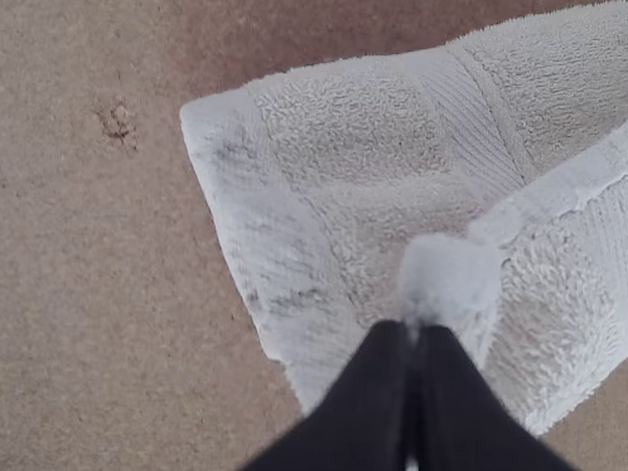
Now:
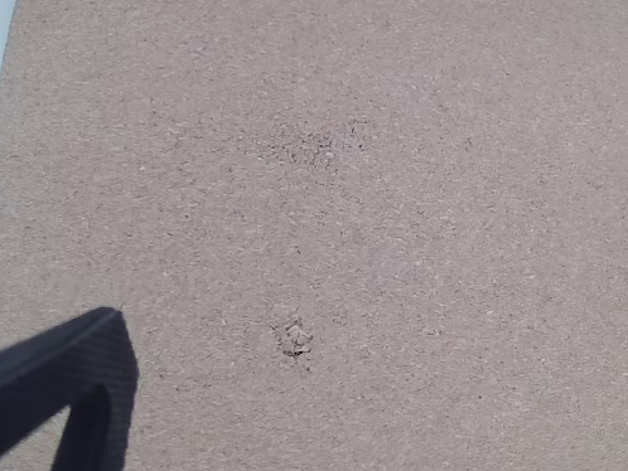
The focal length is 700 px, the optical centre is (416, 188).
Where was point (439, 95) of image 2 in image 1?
out of view
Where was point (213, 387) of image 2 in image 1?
[48, 185]
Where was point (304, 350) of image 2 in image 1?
[129, 130]
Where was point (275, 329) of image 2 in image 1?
[100, 114]
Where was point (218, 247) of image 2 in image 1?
[45, 49]
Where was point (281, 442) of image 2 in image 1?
[116, 231]
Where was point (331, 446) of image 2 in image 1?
[165, 227]
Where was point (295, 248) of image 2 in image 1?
[114, 31]
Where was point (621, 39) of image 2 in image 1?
out of view
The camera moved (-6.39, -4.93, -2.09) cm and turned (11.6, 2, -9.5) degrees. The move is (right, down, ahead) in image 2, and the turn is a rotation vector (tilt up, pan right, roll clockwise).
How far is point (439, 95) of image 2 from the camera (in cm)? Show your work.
Same point in image 1: out of view, so can't triangulate
Estimated depth ~ 28.0 cm
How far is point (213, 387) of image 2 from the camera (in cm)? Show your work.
Same point in image 1: (48, 185)
Lens distortion: too large to triangulate
Estimated depth ~ 22.0 cm
